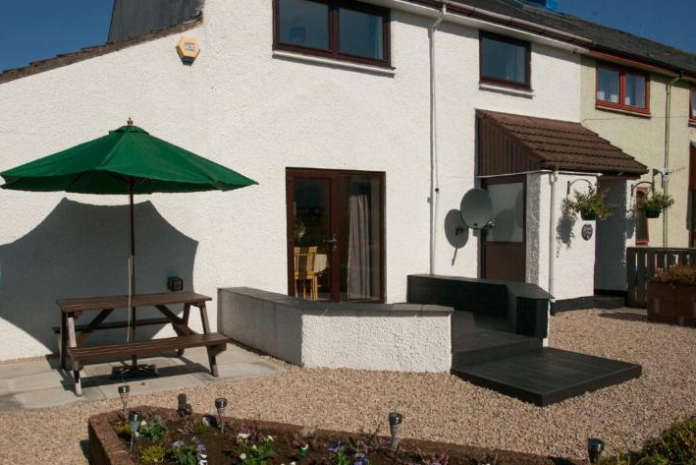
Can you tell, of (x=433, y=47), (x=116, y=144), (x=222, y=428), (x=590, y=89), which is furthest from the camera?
(x=590, y=89)

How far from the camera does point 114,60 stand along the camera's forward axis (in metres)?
7.40

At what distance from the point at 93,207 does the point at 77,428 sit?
11.8 feet

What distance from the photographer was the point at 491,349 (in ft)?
22.9

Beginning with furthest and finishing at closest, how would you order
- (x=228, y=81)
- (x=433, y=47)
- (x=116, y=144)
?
(x=433, y=47), (x=228, y=81), (x=116, y=144)

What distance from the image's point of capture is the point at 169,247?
7913 millimetres

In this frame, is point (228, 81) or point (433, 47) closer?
point (228, 81)

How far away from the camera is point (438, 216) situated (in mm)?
10813

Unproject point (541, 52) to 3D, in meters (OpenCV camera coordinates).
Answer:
(4.20, -3.93, 12.67)

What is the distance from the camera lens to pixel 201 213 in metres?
8.16

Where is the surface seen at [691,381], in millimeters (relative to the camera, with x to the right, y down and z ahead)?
(3839, 1691, 6478)

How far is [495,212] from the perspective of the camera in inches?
460

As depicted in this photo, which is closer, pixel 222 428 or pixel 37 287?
pixel 222 428

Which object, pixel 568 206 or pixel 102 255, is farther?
pixel 568 206

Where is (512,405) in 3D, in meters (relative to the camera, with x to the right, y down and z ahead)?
(1.64, 1.74, 5.60)

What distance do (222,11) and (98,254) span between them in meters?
4.08

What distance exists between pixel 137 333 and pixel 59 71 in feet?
12.3

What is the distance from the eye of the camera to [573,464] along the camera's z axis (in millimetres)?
3556

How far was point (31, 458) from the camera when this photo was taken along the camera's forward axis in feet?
13.3

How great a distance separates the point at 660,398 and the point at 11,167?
26.3 feet

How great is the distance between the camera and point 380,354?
6.57 m

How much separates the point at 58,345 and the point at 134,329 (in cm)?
113

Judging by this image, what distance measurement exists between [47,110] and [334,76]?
461 centimetres
